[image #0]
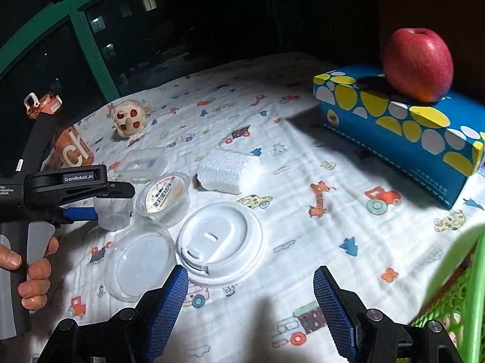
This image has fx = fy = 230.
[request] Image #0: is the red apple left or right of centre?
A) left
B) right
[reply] B
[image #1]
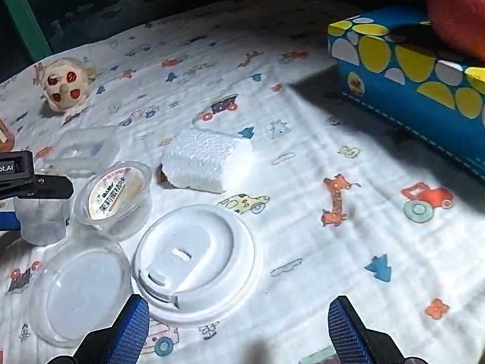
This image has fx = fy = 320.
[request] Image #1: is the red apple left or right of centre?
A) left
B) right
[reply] B
